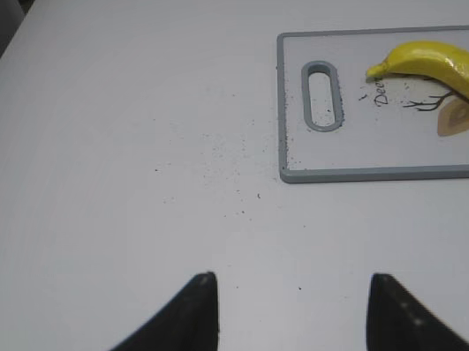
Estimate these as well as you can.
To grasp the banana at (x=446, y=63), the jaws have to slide right.
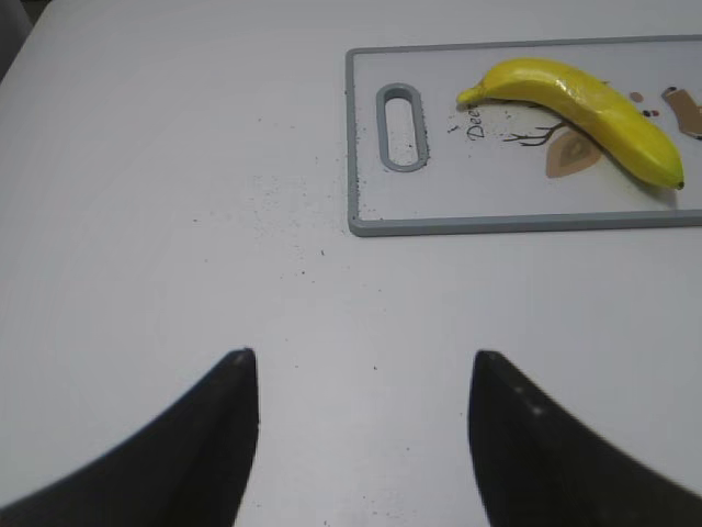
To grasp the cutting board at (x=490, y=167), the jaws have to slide right.
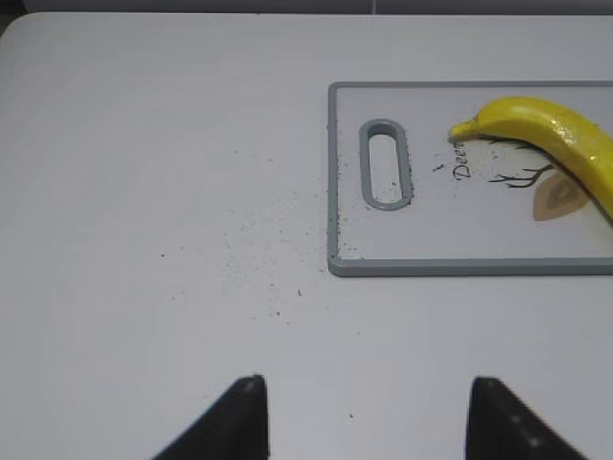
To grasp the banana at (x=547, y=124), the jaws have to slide right.
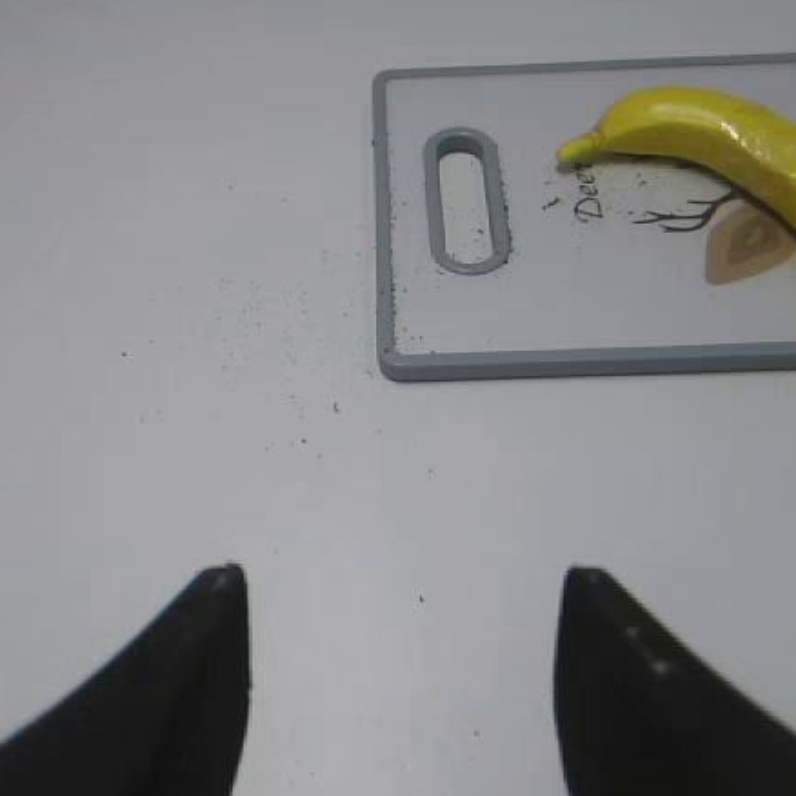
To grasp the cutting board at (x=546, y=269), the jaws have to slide right.
